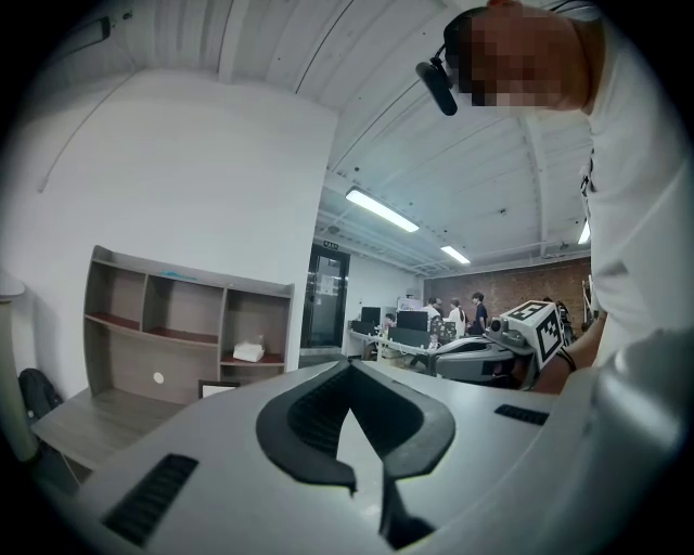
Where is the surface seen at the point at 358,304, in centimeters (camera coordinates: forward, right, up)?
(404.8, 29.7, -68.6)

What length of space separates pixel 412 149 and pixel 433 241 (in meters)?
2.049

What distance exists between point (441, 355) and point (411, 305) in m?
4.594

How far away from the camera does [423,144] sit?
1.316 meters

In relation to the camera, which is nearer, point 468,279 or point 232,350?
point 232,350

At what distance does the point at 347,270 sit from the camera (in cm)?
404.1

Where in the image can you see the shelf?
(163, 284)

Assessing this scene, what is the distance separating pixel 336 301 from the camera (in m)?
3.920

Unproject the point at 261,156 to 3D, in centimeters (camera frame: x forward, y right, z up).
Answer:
(75.6, -48.3, 68.8)

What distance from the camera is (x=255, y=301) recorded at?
2.236 feet

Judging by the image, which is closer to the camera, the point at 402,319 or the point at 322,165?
the point at 322,165

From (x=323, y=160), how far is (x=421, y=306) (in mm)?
4664

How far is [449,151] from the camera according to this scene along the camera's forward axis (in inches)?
51.20

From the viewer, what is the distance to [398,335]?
8.028 feet

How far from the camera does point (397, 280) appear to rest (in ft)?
15.774

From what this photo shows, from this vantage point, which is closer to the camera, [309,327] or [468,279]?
[309,327]

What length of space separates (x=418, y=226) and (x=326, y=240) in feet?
6.067

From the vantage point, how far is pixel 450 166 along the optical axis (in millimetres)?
1483
